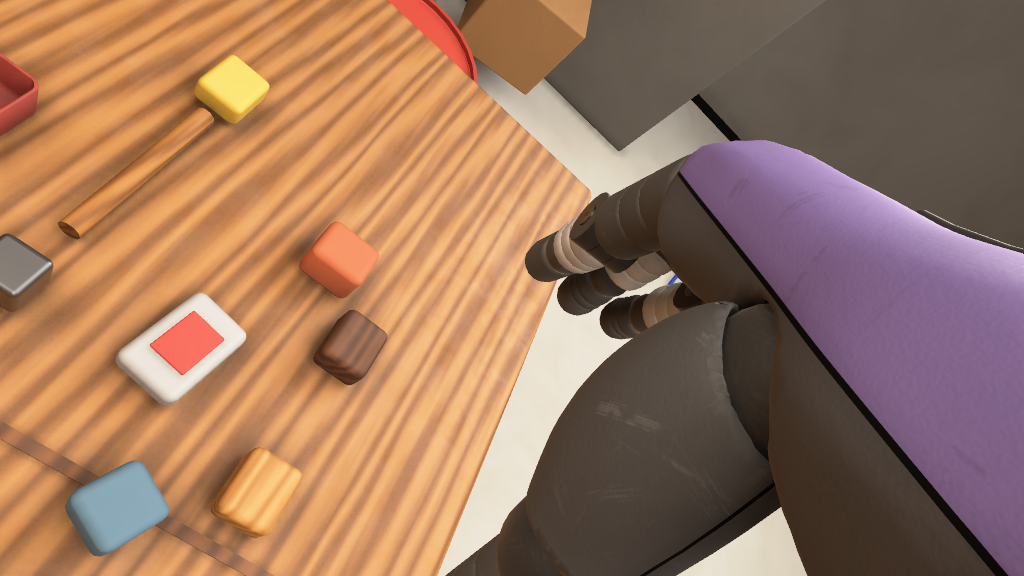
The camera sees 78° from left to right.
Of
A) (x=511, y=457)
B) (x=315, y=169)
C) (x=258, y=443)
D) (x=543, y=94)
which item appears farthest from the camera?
(x=543, y=94)

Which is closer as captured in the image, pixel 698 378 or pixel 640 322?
pixel 698 378

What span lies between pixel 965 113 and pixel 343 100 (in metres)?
2.960

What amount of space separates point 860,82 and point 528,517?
10.597ft

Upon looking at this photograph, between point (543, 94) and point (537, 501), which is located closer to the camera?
point (537, 501)

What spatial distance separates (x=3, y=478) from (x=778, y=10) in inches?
82.37

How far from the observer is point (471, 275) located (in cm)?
79.4

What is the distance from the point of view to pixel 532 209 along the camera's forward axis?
2.986ft

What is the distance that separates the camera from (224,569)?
1.691ft

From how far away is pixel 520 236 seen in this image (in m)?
0.874

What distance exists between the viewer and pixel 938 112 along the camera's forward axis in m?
2.770

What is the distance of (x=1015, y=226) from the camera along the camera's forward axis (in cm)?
301.7

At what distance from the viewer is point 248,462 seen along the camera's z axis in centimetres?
52.6

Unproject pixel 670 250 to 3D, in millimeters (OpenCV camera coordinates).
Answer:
(28, -7, 113)

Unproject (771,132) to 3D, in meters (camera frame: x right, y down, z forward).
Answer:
(1.259, -0.754, 3.087)

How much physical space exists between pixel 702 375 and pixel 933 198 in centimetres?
360.9

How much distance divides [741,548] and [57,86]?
208.9cm

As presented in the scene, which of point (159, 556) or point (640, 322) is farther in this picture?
point (159, 556)

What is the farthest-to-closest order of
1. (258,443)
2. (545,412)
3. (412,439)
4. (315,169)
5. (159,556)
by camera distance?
1. (545,412)
2. (315,169)
3. (412,439)
4. (258,443)
5. (159,556)

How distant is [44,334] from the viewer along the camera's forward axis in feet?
1.646

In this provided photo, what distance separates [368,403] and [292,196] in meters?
0.236

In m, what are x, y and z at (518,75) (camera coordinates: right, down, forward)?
(0.020, -0.643, 1.925)

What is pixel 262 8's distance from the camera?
0.753 meters
